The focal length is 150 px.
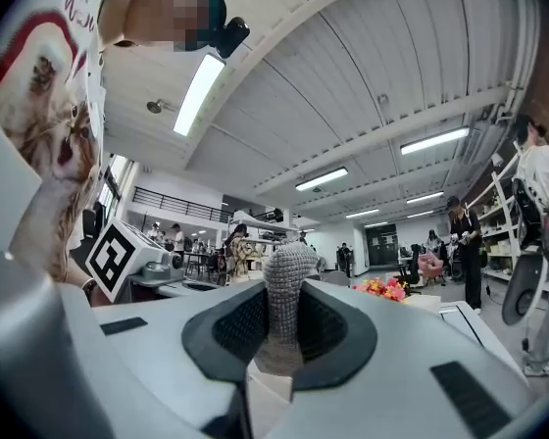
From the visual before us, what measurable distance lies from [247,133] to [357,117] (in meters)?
1.757

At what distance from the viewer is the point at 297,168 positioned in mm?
3031

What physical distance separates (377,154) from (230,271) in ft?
11.423

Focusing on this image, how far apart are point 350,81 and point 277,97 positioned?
3.071ft

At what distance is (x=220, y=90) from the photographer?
1.324 meters

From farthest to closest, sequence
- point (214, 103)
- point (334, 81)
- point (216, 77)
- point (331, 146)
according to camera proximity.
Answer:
point (331, 146), point (214, 103), point (334, 81), point (216, 77)

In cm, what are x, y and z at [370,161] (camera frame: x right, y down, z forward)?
(206.6, -124.0, 267.8)

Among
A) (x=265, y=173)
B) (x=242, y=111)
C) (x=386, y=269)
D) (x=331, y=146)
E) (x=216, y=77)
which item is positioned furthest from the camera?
(x=386, y=269)

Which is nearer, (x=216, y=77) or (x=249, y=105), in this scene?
(x=216, y=77)

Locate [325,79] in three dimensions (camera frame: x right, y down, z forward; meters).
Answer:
(0.585, -1.629, 1.235)

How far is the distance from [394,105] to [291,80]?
59.09 inches

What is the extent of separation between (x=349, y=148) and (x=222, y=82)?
7.086ft

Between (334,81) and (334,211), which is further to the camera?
(334,211)

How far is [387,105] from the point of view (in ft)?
4.502

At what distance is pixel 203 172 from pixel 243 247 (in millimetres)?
2304

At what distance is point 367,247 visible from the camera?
223.73 inches

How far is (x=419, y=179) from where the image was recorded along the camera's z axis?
120.35 inches

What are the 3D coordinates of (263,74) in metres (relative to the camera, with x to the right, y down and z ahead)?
(-0.158, -1.647, 1.247)

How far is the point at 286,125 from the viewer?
2018 millimetres

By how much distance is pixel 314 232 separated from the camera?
19.410ft

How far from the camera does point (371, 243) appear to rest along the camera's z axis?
5593 mm

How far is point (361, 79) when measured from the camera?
1.134 meters

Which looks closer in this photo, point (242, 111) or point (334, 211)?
point (242, 111)
